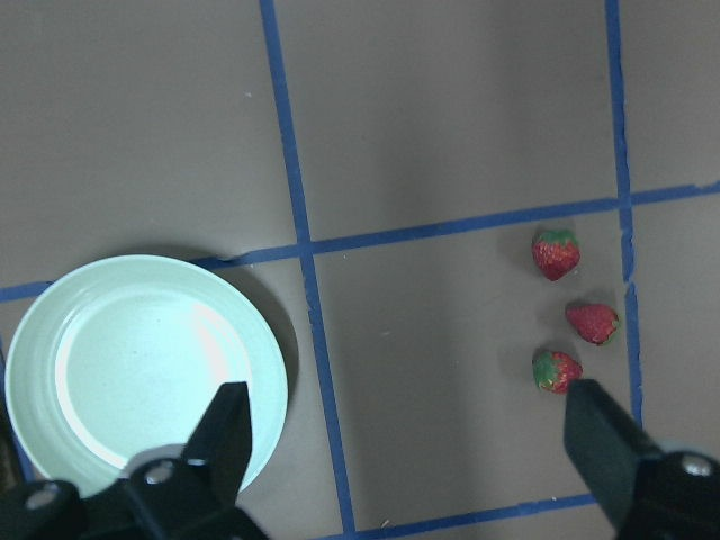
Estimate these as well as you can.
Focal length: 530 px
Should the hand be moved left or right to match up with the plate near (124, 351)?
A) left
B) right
A
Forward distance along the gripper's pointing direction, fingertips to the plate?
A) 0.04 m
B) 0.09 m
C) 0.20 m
C
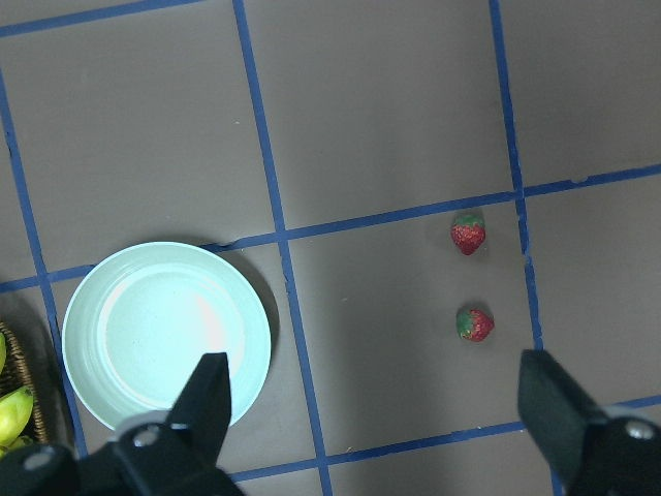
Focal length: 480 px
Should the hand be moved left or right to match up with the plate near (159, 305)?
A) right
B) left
B
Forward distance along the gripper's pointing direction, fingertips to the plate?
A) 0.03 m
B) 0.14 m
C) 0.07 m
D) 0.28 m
D
